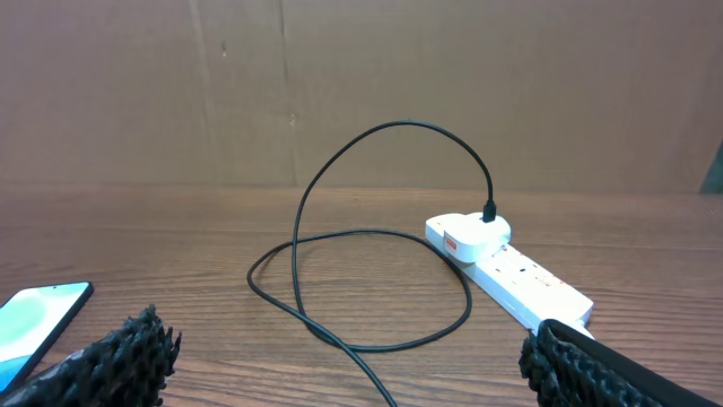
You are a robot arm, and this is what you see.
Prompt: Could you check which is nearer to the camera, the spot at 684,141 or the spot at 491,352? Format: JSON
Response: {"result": "spot at 491,352"}

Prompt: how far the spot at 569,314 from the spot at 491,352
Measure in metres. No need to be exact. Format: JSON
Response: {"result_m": 0.07}

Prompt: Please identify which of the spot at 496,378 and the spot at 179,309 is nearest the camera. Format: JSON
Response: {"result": "spot at 496,378"}

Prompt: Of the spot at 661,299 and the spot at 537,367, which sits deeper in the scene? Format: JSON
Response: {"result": "spot at 661,299"}

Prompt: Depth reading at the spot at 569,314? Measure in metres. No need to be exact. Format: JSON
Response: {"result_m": 0.31}

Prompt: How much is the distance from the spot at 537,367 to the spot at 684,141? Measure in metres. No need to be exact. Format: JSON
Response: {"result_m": 0.65}

